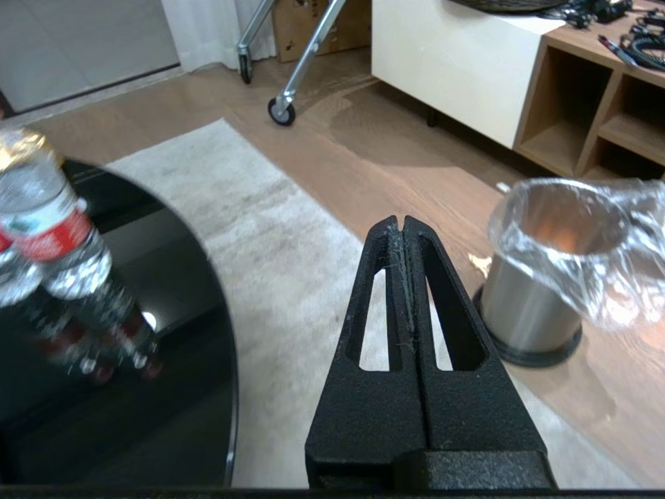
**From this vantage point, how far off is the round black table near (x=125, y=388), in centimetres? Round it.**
Around 41 cm.

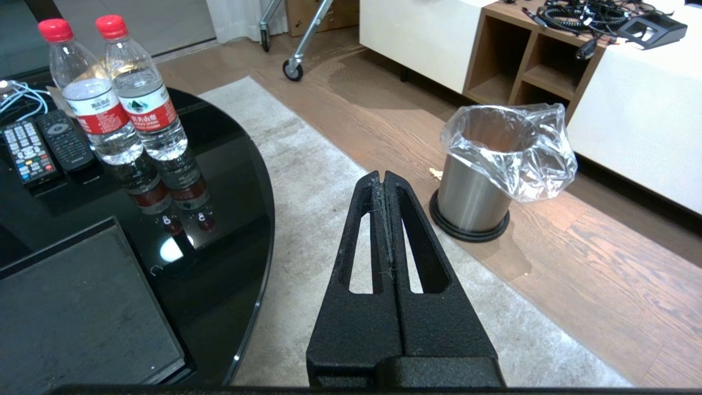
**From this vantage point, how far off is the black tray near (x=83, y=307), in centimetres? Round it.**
Around 37 cm.

